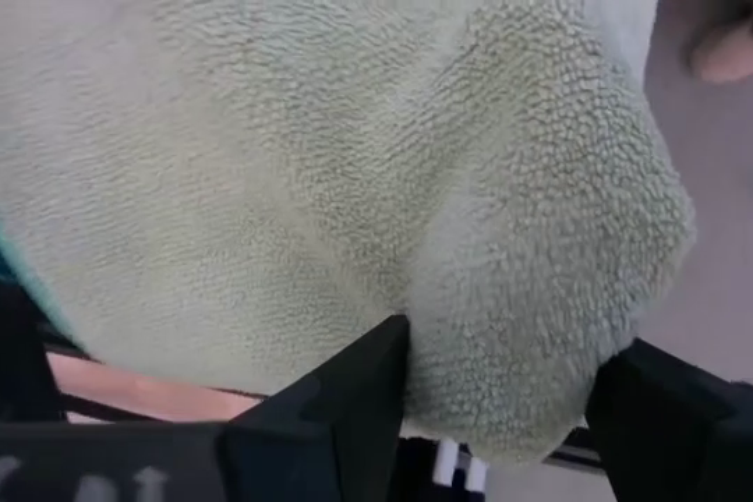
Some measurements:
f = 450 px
Along the hand's own axes, what displacement gets it to the green towel near (343,209)? 3.5 cm to the left, 2.9 cm up, 1.0 cm forward
